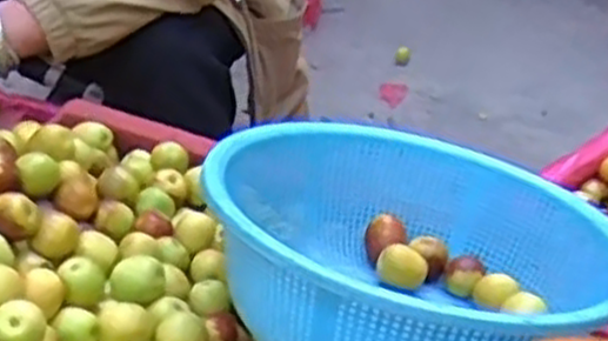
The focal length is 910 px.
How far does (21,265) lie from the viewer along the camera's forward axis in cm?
55.5

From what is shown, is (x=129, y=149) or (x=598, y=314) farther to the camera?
(x=129, y=149)

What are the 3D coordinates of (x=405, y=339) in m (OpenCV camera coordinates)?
(0.051, 0.085, 0.457)

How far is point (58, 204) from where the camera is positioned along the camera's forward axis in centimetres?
63.5

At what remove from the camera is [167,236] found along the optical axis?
639mm

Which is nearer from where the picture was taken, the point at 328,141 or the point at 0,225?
the point at 0,225

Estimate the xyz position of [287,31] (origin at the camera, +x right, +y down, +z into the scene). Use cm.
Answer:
(-2.1, -17.6, 115.7)

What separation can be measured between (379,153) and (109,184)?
199 millimetres

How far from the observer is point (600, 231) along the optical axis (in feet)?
2.015

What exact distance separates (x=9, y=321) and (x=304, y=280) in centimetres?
15.8

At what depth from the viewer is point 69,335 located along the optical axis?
1.744ft

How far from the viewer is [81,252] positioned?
0.593 meters

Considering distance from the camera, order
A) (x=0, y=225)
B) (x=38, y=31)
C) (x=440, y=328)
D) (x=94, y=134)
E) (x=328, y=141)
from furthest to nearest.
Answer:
(x=38, y=31) > (x=94, y=134) > (x=328, y=141) > (x=0, y=225) > (x=440, y=328)

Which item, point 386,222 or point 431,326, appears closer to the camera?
point 431,326

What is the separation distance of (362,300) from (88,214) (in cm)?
26.3

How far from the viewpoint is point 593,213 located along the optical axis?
61.7 centimetres

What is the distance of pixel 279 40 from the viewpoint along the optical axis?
116.8 cm

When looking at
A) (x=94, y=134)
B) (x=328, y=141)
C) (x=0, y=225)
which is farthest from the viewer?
(x=94, y=134)

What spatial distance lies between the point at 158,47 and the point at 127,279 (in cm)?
39.6

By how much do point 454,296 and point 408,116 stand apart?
3.804 feet

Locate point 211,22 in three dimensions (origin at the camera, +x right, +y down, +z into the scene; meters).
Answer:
(-0.111, -0.176, 1.090)

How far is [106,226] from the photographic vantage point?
639 mm

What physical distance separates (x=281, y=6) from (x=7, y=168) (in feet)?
2.124
